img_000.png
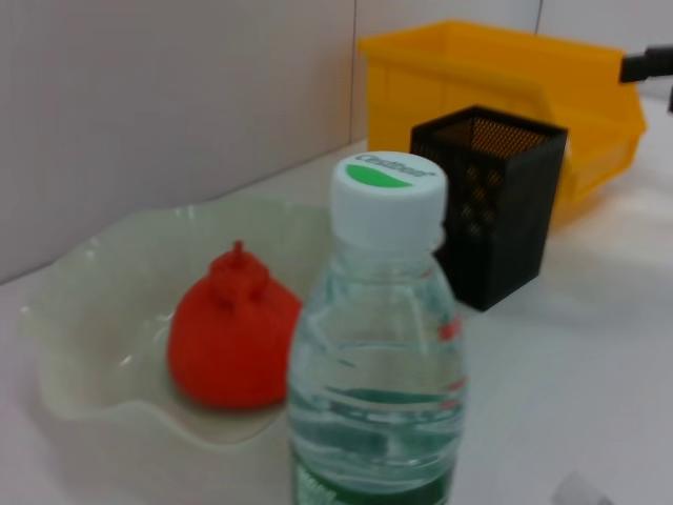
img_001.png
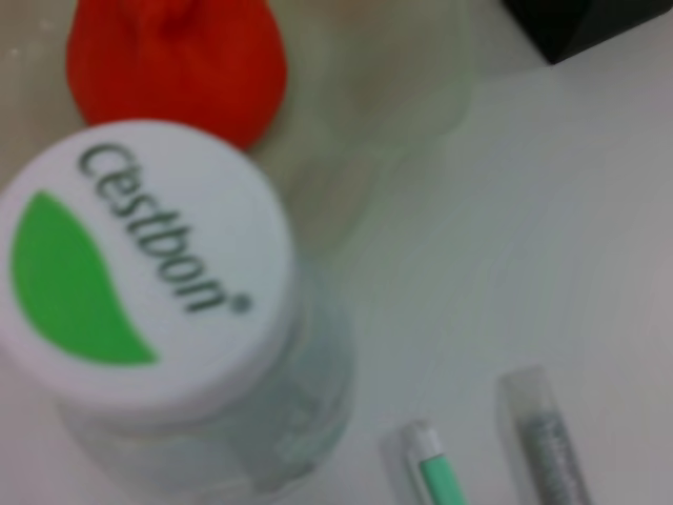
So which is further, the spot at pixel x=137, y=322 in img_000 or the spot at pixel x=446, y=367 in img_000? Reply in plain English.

The spot at pixel x=137, y=322 in img_000.

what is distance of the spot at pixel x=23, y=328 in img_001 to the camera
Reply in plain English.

Approximately 0.063 m.

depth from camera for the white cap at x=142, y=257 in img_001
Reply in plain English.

Depth: 0.065 m.

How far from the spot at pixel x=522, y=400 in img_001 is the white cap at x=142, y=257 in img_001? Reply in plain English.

Close to 0.203 m.

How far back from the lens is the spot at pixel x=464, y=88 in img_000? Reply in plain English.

0.515 m.

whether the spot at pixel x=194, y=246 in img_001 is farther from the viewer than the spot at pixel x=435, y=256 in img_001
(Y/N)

N

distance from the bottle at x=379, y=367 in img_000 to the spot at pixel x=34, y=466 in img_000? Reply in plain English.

Roughly 0.208 m in a straight line.

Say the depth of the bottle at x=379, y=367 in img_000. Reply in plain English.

The depth is 0.190 m.

